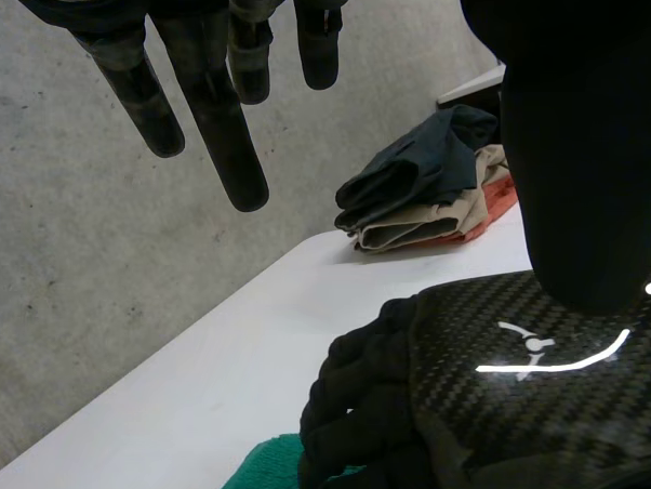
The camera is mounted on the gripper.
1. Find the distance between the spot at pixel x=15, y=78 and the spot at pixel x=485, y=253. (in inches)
25.9 inches
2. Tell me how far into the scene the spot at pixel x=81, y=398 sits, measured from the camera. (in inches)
22.8 inches
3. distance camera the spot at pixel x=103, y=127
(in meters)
0.651 meters
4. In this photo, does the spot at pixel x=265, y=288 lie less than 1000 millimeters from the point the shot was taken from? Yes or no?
Yes
